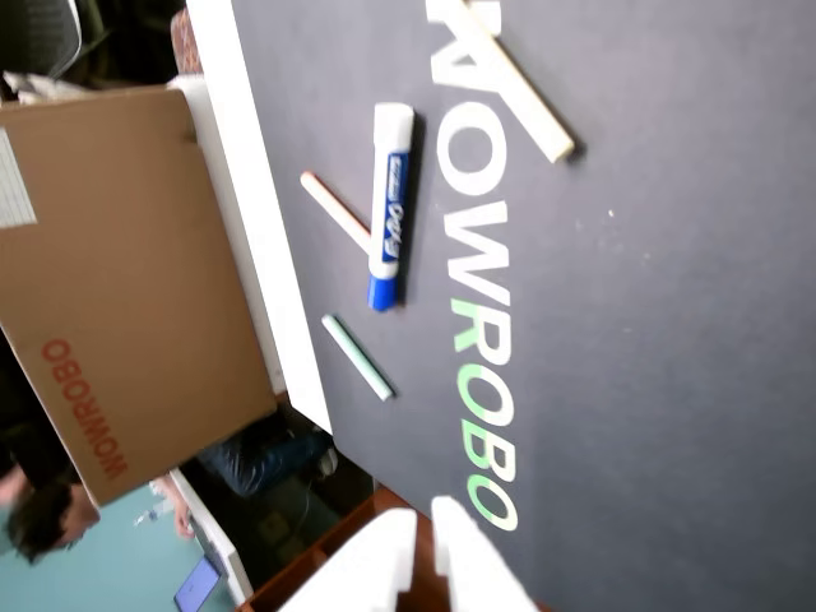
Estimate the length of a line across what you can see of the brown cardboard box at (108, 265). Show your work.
Actual size ≈ 38.7 cm
Edges: (61, 104), (168, 467)
Size in the image = sqrt((168 - 61)^2 + (467 - 104)^2) = 378 px
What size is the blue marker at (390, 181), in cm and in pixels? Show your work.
Actual size ≈ 11.6 cm
Edges: (384, 310), (394, 104)
Size in the image = sqrt((394 - 384)^2 + (310 - 104)^2) = 206 px
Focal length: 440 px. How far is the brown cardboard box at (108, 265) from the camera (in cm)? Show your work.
Distance = focal length * actual size / size in the image = 440 * 38.7 / 378 = 45.0 cm
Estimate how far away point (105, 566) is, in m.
1.72
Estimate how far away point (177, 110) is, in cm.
44.4
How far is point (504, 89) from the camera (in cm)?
17.0
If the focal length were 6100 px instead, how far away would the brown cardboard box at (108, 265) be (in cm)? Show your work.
Distance = focal length * actual size / size in the image = 6100 * 38.7 / 378 = 624.5 cm
